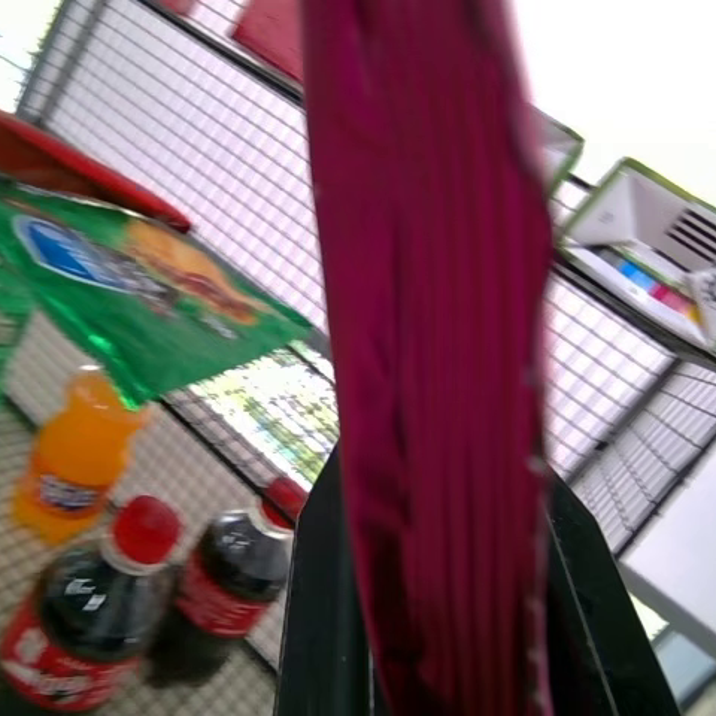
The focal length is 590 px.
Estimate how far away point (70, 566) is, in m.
0.30
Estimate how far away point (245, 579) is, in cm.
38.2
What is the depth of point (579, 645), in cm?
6.1
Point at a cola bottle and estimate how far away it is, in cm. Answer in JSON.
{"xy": [82, 627], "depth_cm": 29.8}
